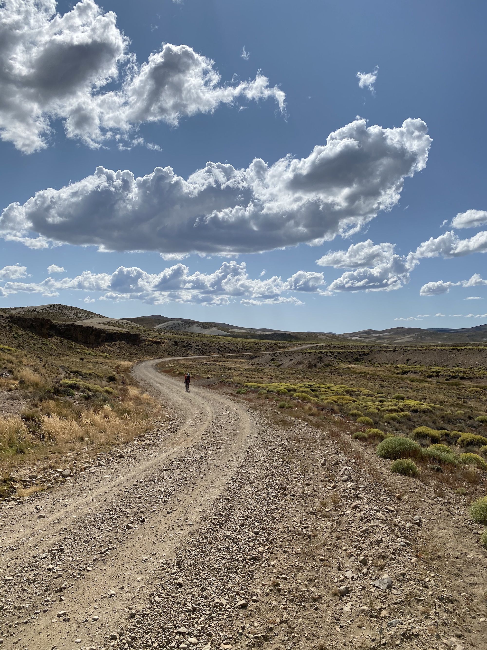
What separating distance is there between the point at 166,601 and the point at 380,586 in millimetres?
3733

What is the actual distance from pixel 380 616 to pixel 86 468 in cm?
1006

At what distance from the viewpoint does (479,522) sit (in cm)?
820

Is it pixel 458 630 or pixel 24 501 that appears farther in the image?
pixel 24 501

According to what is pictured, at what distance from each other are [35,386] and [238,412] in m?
13.1

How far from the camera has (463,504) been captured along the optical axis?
30.5 feet

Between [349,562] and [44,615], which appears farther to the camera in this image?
[349,562]

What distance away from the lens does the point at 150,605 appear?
5.52m

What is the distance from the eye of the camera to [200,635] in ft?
16.6

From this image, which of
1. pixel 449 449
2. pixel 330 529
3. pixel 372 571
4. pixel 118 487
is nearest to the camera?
pixel 372 571

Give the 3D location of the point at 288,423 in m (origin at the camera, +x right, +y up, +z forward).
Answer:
(2.68, -5.82, 20.16)

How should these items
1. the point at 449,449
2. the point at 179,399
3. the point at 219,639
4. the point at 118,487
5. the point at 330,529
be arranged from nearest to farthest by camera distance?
the point at 219,639 → the point at 330,529 → the point at 118,487 → the point at 449,449 → the point at 179,399

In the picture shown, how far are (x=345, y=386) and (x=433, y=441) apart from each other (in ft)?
81.8

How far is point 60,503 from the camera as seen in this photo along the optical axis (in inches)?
358

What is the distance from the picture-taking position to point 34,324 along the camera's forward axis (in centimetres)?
7988

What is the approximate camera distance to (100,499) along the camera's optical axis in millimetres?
9367

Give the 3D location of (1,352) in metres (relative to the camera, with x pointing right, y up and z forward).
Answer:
(-23.38, -2.61, 32.84)

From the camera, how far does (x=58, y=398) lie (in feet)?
64.4

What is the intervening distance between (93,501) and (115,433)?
7.49 metres

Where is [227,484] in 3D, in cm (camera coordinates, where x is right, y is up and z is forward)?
(-51, -504, 1076)

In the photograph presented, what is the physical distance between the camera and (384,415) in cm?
2389

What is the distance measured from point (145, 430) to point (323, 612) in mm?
13778

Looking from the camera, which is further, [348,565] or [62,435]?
[62,435]
